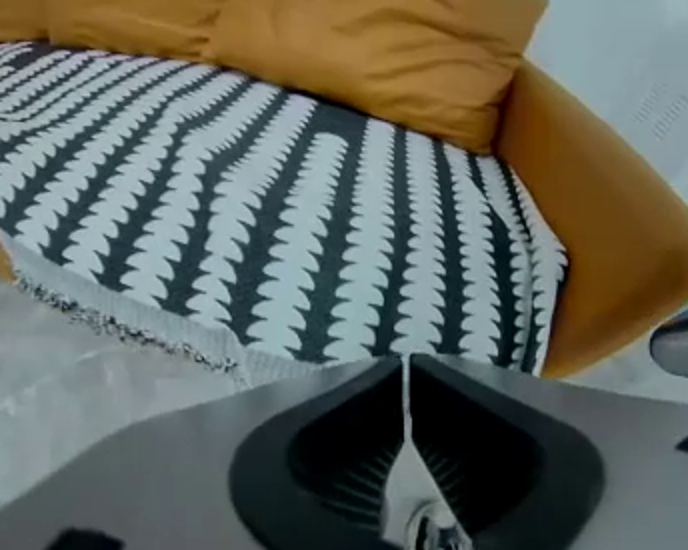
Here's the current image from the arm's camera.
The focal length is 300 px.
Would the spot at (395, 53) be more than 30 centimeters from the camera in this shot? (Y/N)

Y

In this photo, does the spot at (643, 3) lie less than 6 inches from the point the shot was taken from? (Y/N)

N

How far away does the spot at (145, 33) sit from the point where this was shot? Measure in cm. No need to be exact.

38 centimeters

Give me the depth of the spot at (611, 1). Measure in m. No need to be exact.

0.28 meters

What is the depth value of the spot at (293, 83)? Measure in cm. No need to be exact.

41 centimeters

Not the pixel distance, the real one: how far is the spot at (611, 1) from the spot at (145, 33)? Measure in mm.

867 millimeters

